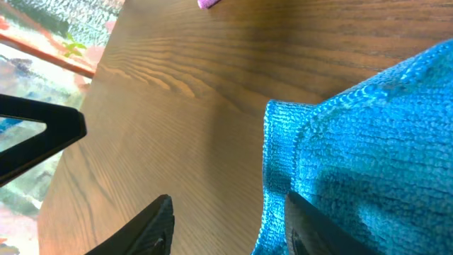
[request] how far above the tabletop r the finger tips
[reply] The drop is 7.1 cm.
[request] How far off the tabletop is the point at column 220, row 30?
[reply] Its height is 0.0 cm.
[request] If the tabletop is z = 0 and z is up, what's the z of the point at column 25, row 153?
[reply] It's 13.3 cm up.
